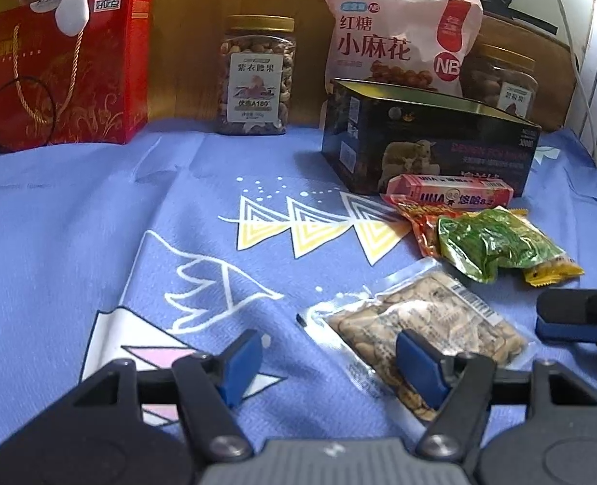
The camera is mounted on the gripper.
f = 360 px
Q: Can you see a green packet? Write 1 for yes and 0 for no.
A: 1
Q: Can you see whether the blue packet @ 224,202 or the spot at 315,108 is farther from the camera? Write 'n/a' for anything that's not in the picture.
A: n/a
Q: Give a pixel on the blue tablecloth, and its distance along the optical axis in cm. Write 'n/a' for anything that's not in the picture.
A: 60,232, 21.3cm
